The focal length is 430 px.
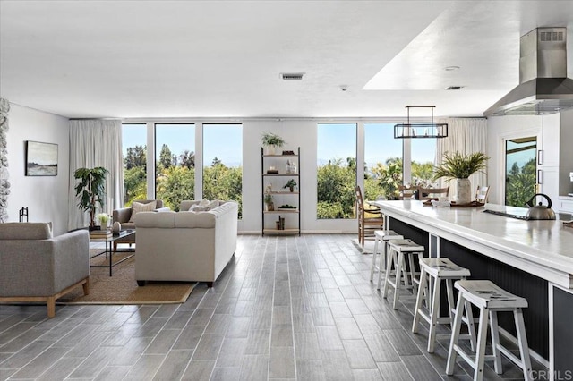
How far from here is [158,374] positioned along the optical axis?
105 inches

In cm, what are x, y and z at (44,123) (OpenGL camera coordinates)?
(-475, 131, -834)

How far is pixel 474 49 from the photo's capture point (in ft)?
13.9

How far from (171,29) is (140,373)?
8.92 ft

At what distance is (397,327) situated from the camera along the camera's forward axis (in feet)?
11.5

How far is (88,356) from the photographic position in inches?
116

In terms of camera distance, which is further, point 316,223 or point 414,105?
point 316,223

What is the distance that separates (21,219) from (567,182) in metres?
9.04

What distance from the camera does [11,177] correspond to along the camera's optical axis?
739 cm

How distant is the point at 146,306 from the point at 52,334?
0.90 metres

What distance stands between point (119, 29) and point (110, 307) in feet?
8.39

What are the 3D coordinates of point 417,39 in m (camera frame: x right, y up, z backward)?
(1.21, 1.39, -3.93)

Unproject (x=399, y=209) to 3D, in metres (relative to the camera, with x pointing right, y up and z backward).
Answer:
(1.15, -0.20, -4.33)

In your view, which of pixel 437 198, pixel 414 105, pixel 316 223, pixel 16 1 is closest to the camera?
pixel 16 1

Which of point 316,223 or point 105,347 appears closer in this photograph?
point 105,347

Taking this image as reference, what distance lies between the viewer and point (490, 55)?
14.6 feet

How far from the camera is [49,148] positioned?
845 cm

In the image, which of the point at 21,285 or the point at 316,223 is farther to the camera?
the point at 316,223

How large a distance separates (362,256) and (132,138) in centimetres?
583

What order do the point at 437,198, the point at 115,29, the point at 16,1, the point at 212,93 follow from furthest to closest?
the point at 212,93, the point at 437,198, the point at 115,29, the point at 16,1

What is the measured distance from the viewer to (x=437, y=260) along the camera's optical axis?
336 cm

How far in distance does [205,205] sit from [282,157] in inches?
119

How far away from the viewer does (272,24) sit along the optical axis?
11.6 feet
